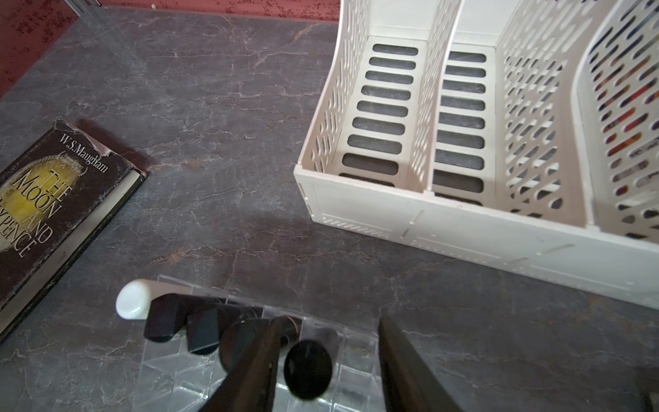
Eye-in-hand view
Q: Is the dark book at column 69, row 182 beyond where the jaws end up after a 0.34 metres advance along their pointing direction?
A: No.
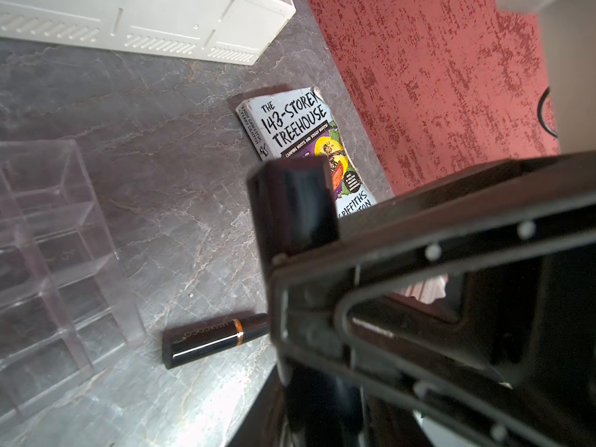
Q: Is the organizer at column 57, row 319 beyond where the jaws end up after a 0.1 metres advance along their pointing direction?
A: No.
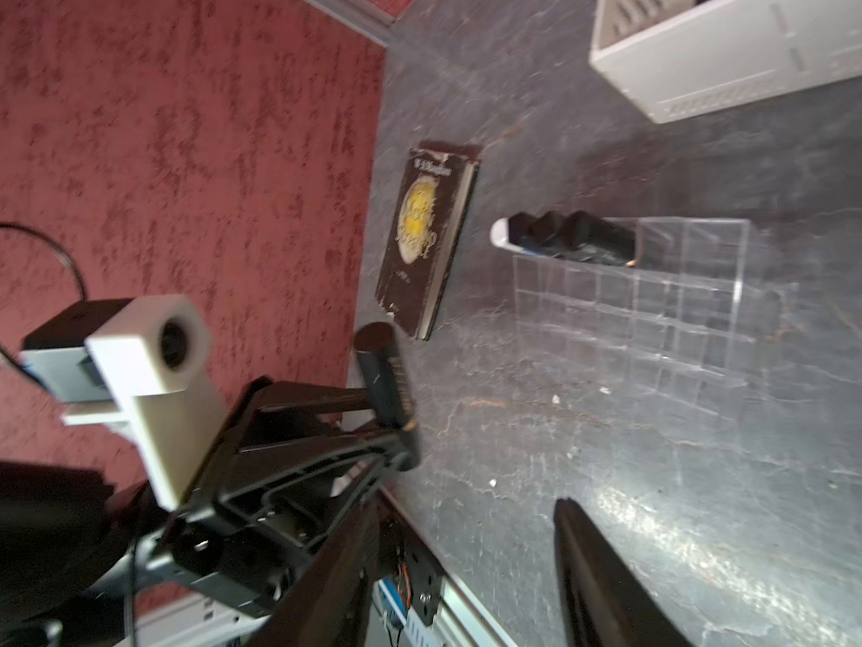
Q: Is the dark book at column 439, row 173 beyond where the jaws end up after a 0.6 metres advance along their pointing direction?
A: No.
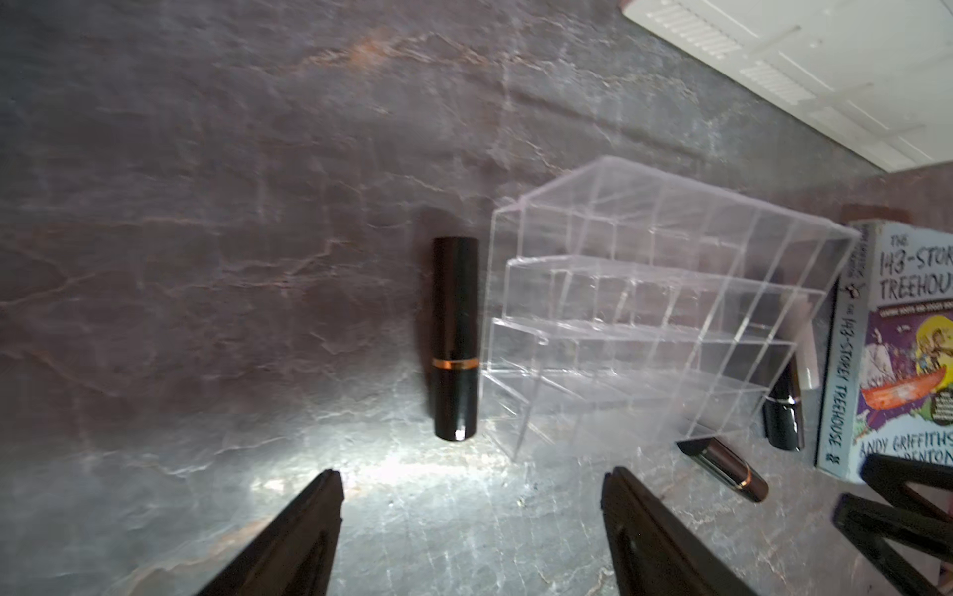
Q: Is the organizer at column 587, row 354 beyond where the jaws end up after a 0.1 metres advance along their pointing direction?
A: No.
